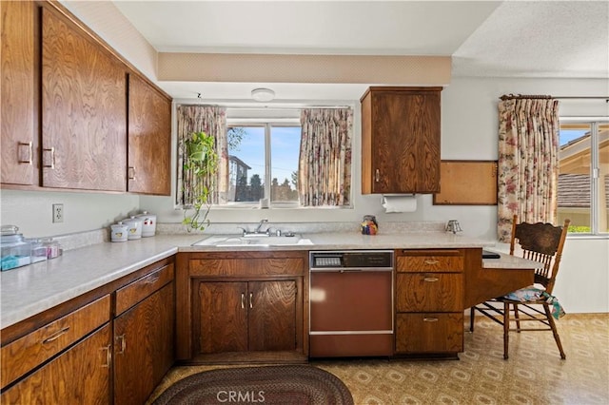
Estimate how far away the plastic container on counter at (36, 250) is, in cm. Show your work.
Opposite edges: (36, 238), (40, 261)
Real size ≈ 12.7 cm
Size in the image = √((40 - 36)² + (261 - 238)²) = 23 px
Focal length ≈ 290 px
Distance = focal length · real size / size in the image = 290 · 12.7 / 23 = 160.1 cm
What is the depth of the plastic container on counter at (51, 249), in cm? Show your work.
Opposite edges: (48, 237), (54, 258)
Real size ≈ 12.1 cm
Size in the image = √((54 - 48)² + (258 - 237)²) = 22 px
Distance = focal length · real size / size in the image = 290 · 12.1 / 22 = 159.5 cm
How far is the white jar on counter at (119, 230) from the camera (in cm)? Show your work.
Opposite edges: (119, 221), (119, 242)
Real size ≈ 16.1 cm
Size in the image = 242 - 221 = 21 px
Distance = focal length · real size / size in the image = 290 · 16.1 / 21 = 222.3 cm
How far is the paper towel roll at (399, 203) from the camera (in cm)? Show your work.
Opposite edges: (382, 204), (416, 203)
Real size ≈ 32.1 cm
Size in the image = √((416 - 382)² + (204 - 203)²) = 34 px
Distance = focal length · real size / size in the image = 290 · 32.1 / 34 = 273.8 cm
